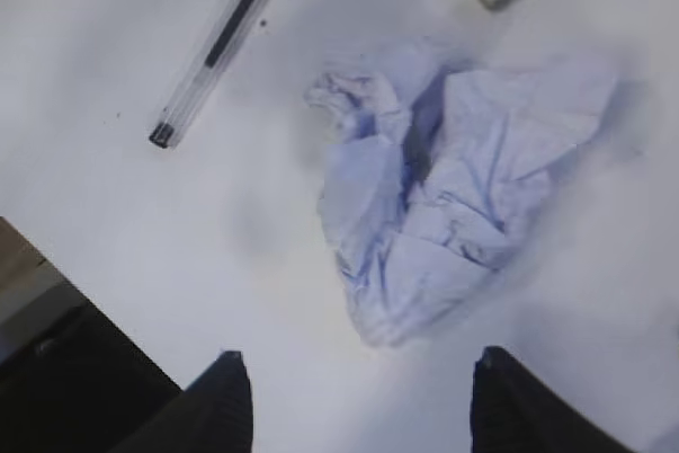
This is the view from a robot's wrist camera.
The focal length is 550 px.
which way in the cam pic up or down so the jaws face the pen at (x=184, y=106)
Up.
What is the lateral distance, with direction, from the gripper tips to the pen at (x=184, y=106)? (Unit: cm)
Left: 7.1 cm.
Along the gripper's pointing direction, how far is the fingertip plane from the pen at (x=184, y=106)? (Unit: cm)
Roughly 14.4 cm.
